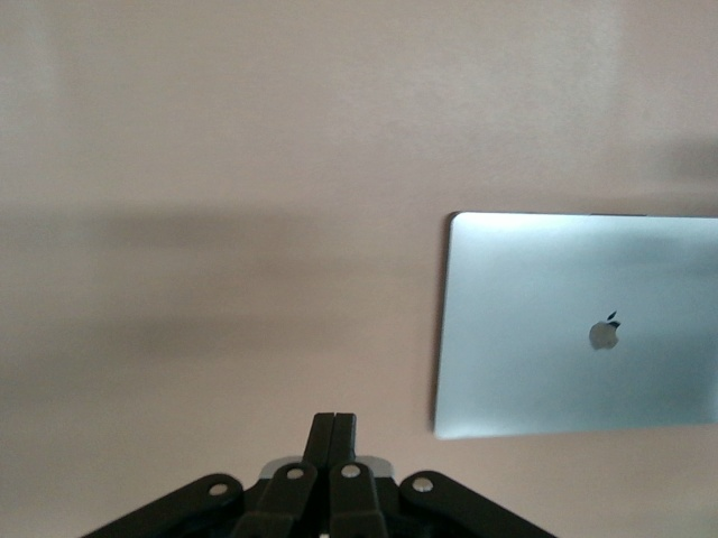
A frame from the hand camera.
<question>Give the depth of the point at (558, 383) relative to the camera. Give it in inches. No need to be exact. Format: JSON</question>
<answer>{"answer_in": 16}</answer>
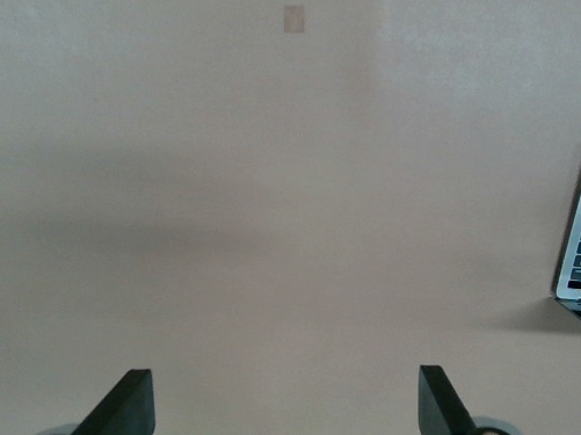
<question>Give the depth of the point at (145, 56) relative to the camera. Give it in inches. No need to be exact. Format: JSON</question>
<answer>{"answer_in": 21}</answer>
